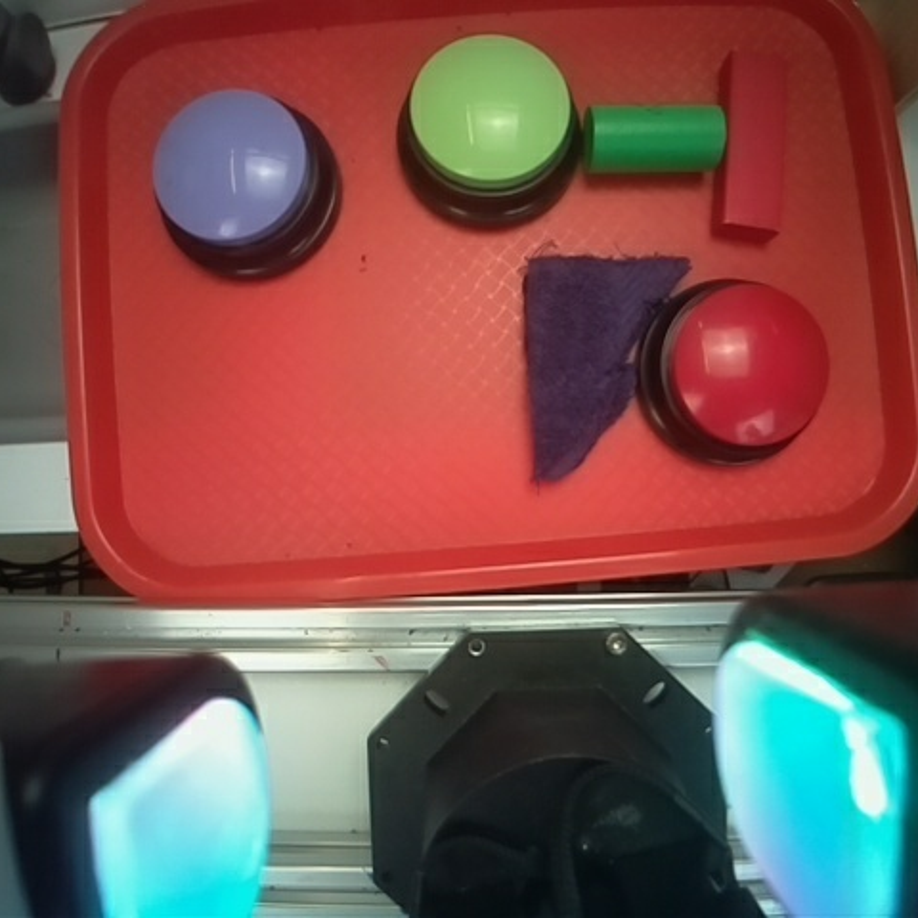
Prompt: Would the small green cylinder at (x=655, y=138) go between two walls 0.7 inches apart?
[A] No
[B] Yes
Response: [A] No

Prompt: What's the camera's distance to the green button at (x=488, y=115)?
[A] 6 inches
[B] 11 inches
Response: [B] 11 inches

Prompt: What is the Euclidean distance between the green button at (x=488, y=115) and the red block at (x=752, y=115)?
[A] 5 inches
[B] 3 inches
Response: [A] 5 inches

